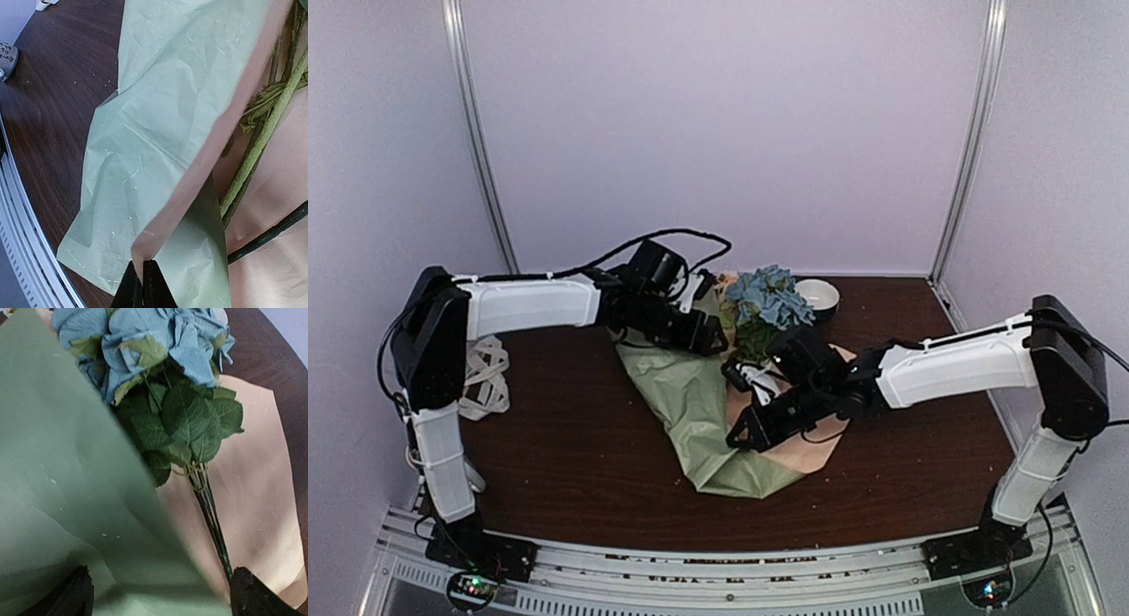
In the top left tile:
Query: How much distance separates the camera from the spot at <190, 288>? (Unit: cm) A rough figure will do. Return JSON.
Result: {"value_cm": 12}
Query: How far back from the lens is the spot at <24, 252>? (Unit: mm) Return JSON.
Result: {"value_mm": 254}
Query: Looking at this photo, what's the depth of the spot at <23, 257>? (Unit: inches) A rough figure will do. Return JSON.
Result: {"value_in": 10}
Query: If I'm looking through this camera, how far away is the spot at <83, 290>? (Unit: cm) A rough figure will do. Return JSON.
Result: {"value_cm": 20}
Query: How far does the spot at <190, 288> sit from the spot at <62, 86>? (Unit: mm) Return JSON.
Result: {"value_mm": 267}
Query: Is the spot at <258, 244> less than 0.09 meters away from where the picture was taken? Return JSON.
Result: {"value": false}
